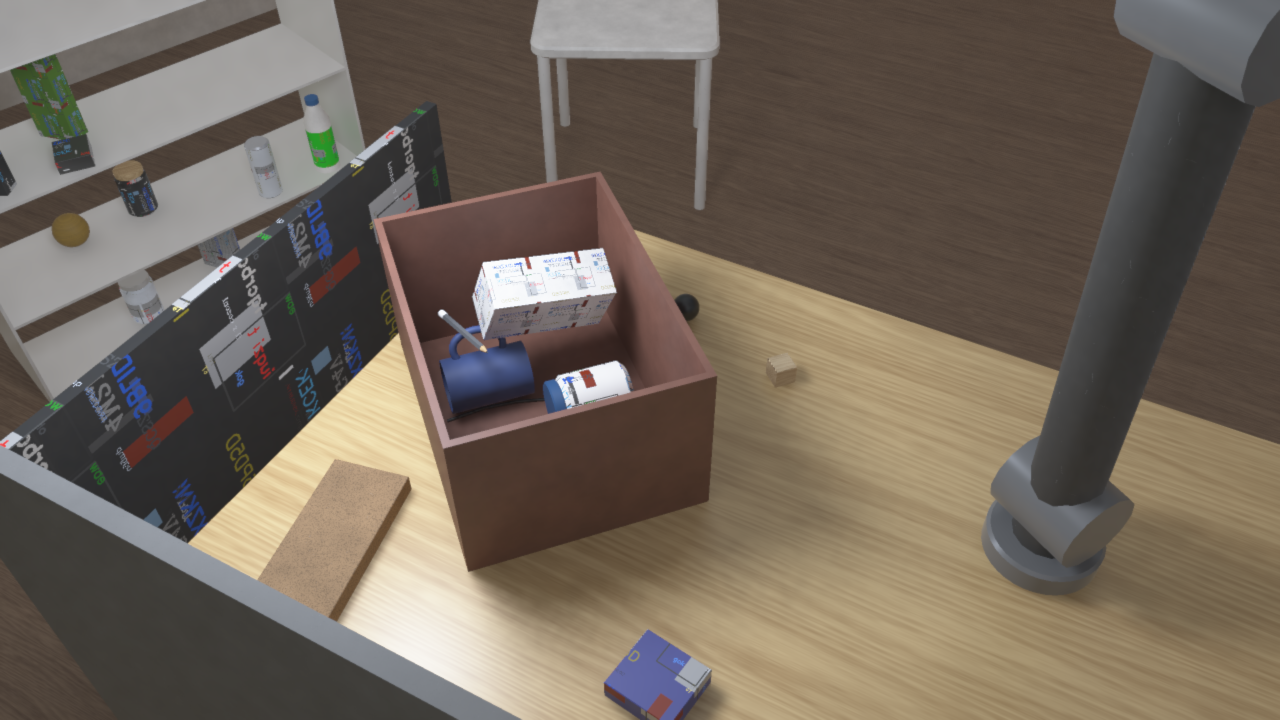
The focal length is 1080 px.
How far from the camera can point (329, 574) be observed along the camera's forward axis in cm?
121.9

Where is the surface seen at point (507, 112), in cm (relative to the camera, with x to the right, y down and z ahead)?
(-38.4, -71.7, 314.0)

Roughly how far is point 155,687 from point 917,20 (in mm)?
3145

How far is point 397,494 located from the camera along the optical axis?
129.9 cm

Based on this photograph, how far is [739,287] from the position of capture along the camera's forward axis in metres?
1.601

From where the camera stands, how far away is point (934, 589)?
4.045 feet

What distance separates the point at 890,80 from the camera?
3.260 m

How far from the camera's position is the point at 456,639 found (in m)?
1.189

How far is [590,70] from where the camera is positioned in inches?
130.11

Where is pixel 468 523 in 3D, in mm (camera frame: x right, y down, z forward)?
(-188, 180, 1191)

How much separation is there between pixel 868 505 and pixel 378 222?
70.0 cm

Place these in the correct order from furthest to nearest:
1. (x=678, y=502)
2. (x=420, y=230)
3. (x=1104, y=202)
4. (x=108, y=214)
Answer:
1. (x=1104, y=202)
2. (x=108, y=214)
3. (x=420, y=230)
4. (x=678, y=502)

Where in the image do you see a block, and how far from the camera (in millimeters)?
(781,370), 1438 millimeters

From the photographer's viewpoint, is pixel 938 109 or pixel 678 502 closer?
pixel 678 502

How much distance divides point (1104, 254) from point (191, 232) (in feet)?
6.488

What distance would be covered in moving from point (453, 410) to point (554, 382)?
0.465ft

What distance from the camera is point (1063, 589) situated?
1215 millimetres

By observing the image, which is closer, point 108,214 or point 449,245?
point 449,245
